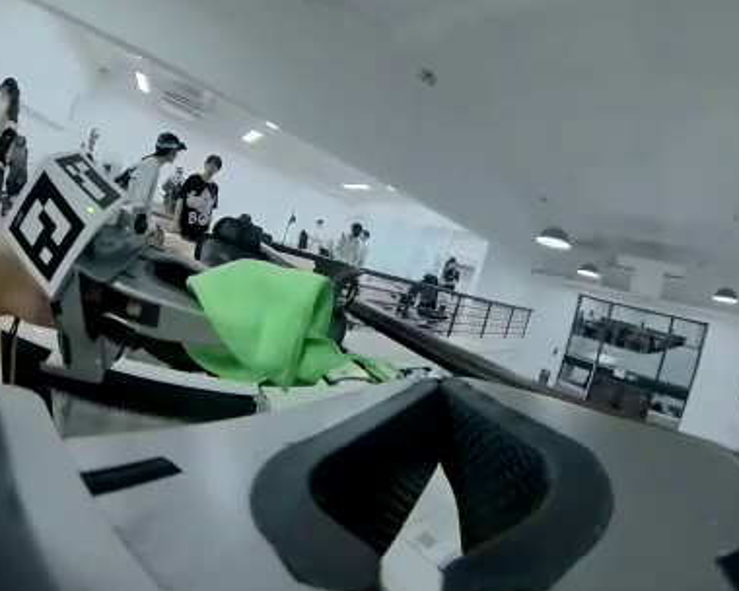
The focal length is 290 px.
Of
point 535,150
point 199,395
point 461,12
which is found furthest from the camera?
point 535,150

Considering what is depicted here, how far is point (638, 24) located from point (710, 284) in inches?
226.91

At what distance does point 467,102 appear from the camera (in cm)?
325.9

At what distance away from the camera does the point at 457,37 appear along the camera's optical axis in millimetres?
2249

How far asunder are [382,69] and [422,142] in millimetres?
1211

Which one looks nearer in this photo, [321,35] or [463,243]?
[321,35]

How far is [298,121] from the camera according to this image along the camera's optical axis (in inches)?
121.47

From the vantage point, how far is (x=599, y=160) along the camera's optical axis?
307.8 centimetres

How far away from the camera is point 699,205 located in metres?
2.58

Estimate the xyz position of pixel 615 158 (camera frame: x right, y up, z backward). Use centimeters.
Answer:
(339.1, 182.9, -287.6)

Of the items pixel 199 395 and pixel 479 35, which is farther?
pixel 479 35

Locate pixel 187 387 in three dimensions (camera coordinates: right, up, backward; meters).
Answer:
(-0.233, -0.122, -0.367)

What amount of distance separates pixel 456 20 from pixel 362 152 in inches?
78.82

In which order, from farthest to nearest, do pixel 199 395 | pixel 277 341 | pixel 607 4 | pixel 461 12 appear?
pixel 461 12
pixel 607 4
pixel 199 395
pixel 277 341

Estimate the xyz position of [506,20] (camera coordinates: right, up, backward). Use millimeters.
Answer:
(1150, 2520, -1767)

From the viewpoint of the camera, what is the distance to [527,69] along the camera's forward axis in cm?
223.6

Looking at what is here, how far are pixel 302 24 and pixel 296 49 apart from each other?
0.928ft

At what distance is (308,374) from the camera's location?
0.804 ft

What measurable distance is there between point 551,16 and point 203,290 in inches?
123.98

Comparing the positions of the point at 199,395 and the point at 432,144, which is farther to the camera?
the point at 432,144

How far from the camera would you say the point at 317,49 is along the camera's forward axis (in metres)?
2.60

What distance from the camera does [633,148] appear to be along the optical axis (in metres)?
2.53

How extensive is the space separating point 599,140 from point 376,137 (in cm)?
307.5
